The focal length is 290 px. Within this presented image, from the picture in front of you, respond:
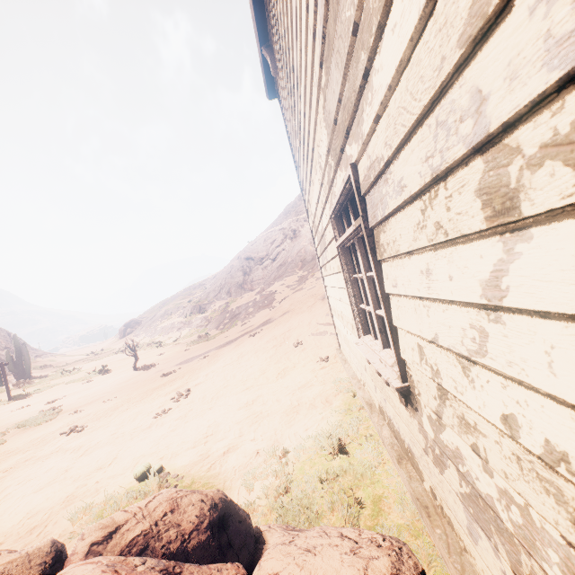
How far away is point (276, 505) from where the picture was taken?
12.1 feet

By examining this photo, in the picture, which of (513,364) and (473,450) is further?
(473,450)

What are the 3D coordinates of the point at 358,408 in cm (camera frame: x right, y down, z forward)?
(141, 242, 577)

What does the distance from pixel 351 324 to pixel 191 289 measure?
184ft

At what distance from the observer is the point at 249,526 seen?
2312 mm

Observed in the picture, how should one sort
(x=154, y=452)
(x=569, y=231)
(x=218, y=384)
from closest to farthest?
(x=569, y=231) < (x=154, y=452) < (x=218, y=384)

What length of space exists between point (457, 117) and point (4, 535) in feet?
24.5

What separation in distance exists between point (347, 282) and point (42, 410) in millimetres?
14679

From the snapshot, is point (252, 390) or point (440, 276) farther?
point (252, 390)

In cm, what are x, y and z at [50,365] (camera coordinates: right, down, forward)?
(-2741, 900, 3328)

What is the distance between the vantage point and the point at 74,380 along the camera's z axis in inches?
701

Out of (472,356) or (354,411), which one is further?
(354,411)

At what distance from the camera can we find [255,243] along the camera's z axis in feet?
124

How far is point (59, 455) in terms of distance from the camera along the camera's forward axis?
23.0 feet

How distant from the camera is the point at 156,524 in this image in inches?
73.2

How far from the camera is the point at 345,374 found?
7812mm

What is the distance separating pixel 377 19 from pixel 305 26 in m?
1.61

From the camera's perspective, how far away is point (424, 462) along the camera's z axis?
196 cm

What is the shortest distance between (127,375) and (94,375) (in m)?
3.91

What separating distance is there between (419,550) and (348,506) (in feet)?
2.99

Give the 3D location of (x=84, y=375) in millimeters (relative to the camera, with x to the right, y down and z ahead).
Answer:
(-13015, 5627, 18469)

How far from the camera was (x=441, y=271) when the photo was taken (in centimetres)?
109

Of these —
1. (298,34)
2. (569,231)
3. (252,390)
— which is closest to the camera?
(569,231)
